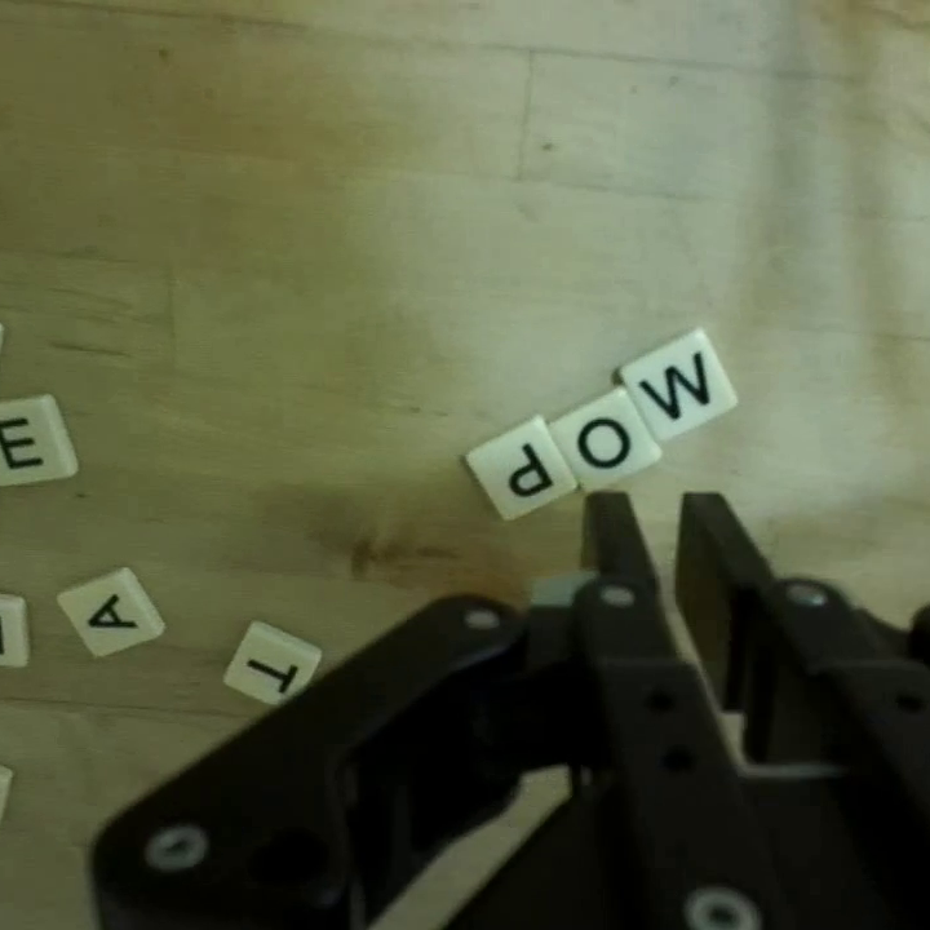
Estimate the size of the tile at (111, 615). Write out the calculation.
Real size ≈ 1.9 cm
Opposite edges: (96, 577), (125, 648)
Size in pixels = √((125 − 96)² + (648 − 577)²) = 77 px
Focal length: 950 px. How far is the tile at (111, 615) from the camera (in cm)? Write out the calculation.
Depth = focal length × real size ÷ size in pixels = 950 × 1.9 ÷ 77 = 23.4 cm
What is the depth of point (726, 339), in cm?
19.5
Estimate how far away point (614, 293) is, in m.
0.192
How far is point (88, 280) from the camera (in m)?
0.195
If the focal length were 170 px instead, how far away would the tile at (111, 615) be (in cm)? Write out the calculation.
Depth = focal length × real size ÷ size in pixels = 170 × 1.9 ÷ 77 = 4.2 cm
